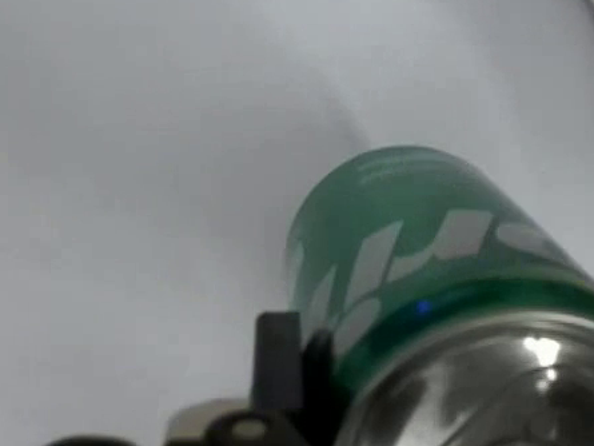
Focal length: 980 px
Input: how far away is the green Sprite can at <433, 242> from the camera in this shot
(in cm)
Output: The camera is 15.7 centimetres from the green Sprite can at <433, 242>.
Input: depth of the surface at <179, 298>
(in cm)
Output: Around 29.2 centimetres.
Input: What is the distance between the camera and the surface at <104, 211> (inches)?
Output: About 11.3 inches from the camera.
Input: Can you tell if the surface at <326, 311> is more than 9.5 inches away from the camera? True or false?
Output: false
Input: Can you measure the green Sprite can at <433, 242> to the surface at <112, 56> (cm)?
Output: Roughly 14.8 centimetres in a straight line.
